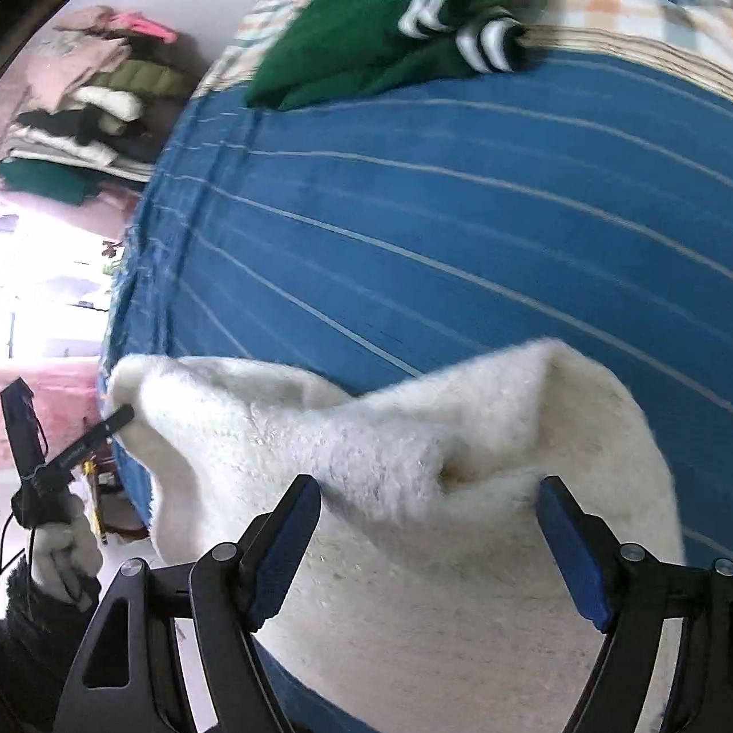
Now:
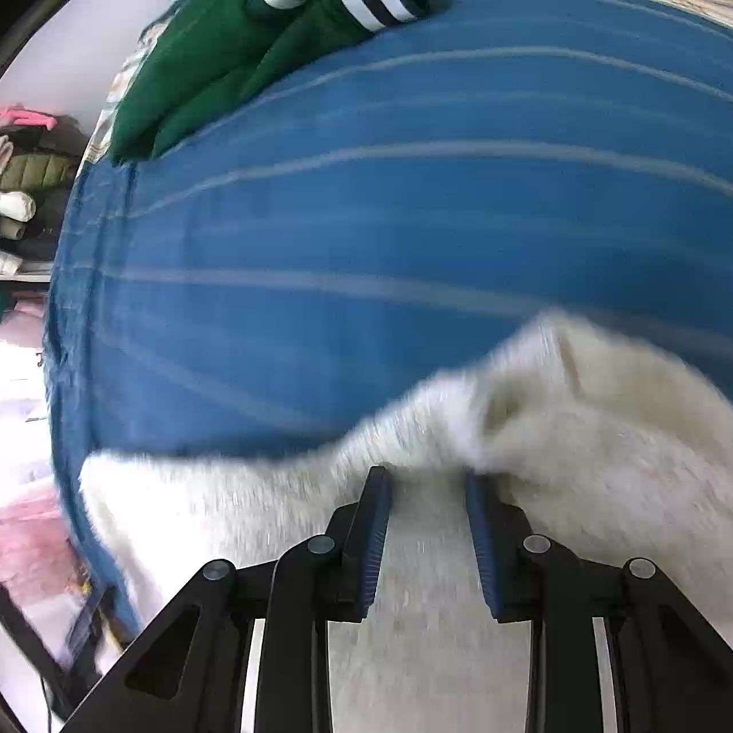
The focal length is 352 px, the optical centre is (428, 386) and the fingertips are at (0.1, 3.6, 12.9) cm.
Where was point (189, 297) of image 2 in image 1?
[300, 233]
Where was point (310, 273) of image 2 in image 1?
[402, 250]
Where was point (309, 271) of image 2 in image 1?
[402, 248]
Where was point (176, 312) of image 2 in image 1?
[285, 241]
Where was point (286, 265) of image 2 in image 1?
[384, 235]
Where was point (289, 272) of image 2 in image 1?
[386, 241]
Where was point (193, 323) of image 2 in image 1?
[299, 253]
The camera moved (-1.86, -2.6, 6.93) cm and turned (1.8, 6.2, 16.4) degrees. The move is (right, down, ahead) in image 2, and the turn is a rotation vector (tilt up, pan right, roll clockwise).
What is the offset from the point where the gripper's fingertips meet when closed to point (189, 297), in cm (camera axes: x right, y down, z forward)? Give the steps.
Same point in image 1: (300, 233)
Lens distortion: too large to triangulate
Estimated depth ≈ 17.1 cm
Right of the camera ≈ -14.4 cm
Down from the camera ≈ -5.4 cm
Offset = (right, down, depth) - fingertips = (-14.4, -5.4, 17.1) - (0.1, 3.6, 12.9) = (-14.5, -9.0, 4.2) cm
Is that point where the fingertips would close? no
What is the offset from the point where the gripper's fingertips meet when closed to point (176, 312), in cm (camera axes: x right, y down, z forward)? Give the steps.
Same point in image 1: (285, 241)
Lens distortion: too large to triangulate
Estimated depth ≈ 17.7 cm
Right of the camera ≈ -16.0 cm
Down from the camera ≈ -4.7 cm
Offset = (right, down, depth) - fingertips = (-16.0, -4.7, 17.7) - (0.1, 3.6, 12.9) = (-16.1, -8.3, 4.8) cm
Is that point where the fingertips would close? no
